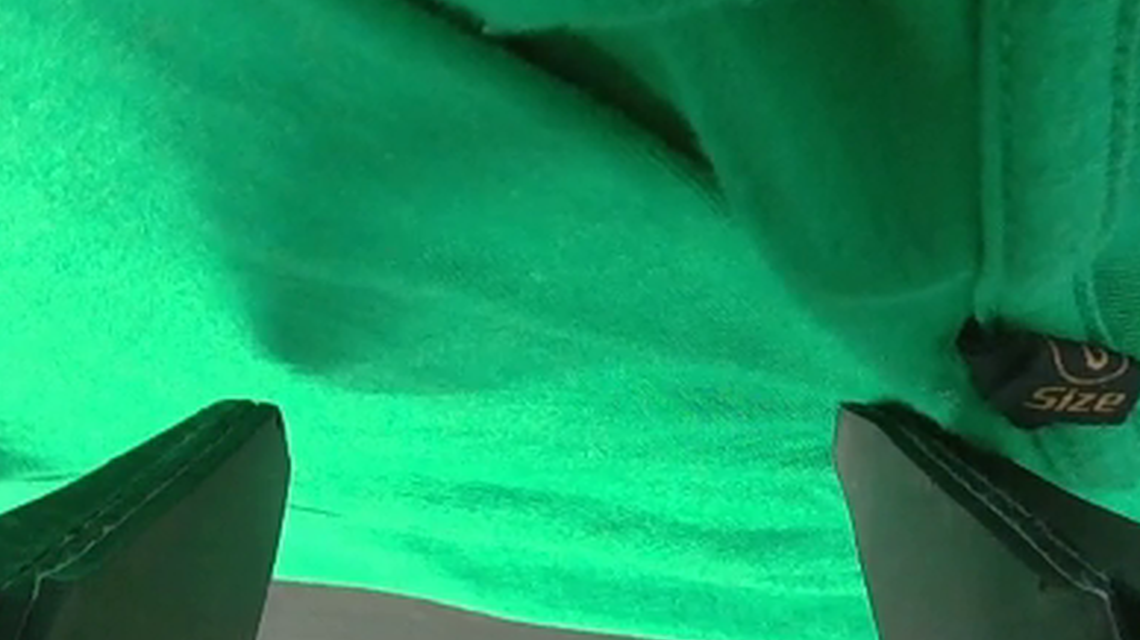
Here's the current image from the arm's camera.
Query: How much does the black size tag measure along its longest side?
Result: 0.018 m
